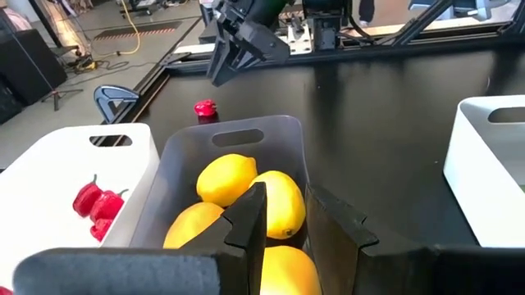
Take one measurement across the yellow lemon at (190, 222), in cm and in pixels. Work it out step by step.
Physical size ~ 5.2 cm
Endpoints: (163, 245), (214, 204)
Size in the image = sqrt((214 - 163)**2 + (245 - 204)**2) = 65 px
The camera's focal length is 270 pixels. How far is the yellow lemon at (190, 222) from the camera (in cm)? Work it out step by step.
Distance = focal length * physical size / size in the image = 270 * 5.2 / 65 = 21.6 cm
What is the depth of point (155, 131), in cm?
43.7
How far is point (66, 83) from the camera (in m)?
2.98
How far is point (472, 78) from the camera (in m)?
0.43
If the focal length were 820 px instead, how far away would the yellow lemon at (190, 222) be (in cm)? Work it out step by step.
Distance = focal length * physical size / size in the image = 820 * 5.2 / 65 = 65.6 cm
